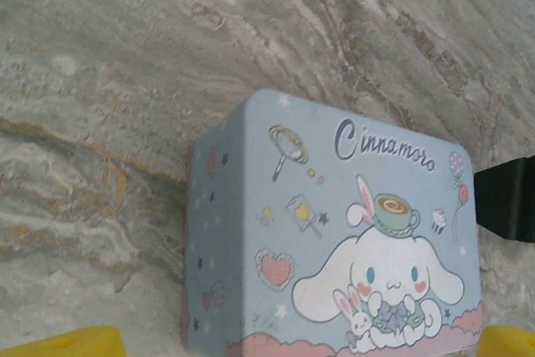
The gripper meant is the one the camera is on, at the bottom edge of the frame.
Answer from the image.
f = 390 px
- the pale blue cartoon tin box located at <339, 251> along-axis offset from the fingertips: 8.6 cm.
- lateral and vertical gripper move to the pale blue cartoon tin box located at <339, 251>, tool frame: Right 1.9 cm, down 2.8 cm.
